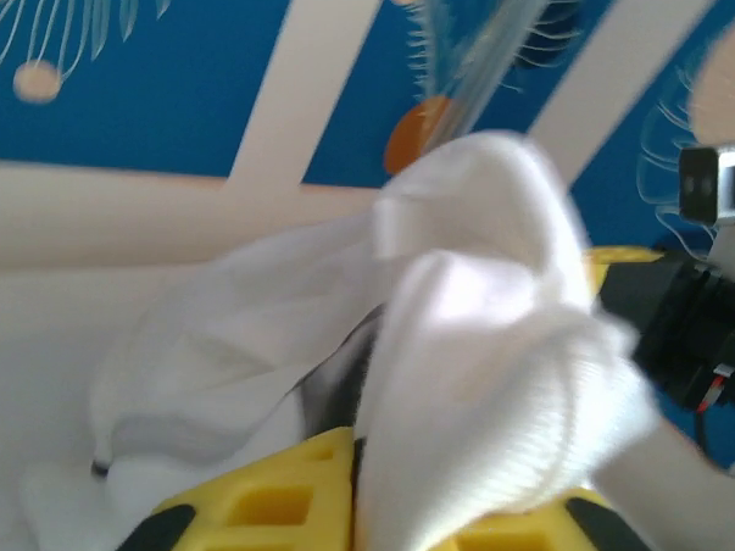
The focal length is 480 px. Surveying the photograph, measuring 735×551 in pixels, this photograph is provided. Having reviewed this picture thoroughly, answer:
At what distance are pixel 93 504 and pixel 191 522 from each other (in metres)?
0.410

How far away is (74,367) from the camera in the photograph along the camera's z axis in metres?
0.469

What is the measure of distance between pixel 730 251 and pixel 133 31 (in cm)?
51.2

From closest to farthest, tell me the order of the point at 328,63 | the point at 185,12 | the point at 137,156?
the point at 185,12
the point at 137,156
the point at 328,63

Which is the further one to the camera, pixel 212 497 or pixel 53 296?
pixel 53 296

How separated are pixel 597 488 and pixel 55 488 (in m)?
0.739

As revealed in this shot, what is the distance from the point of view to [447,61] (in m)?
0.758

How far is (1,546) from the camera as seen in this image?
0.340 m

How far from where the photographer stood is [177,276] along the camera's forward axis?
2.096 ft

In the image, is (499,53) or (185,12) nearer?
(185,12)

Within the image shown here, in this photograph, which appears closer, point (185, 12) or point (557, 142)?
point (185, 12)

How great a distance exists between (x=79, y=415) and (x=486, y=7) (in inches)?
29.98

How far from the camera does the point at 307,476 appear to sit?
72mm

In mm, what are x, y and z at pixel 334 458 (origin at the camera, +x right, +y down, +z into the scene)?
(-5, 30, 78)

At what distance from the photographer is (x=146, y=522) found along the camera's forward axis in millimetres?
61

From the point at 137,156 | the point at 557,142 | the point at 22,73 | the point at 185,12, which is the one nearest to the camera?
the point at 22,73

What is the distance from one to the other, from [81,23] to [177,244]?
298mm

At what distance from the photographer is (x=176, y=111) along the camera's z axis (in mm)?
534

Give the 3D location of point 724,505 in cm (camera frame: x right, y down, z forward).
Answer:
(48.6, 31.2, 64.2)

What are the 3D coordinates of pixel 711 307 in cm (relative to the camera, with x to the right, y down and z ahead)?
(16.9, 1.6, 23.2)

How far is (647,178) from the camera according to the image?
0.673 m

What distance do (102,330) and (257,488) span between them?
522 millimetres

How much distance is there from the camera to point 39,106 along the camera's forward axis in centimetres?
44.8
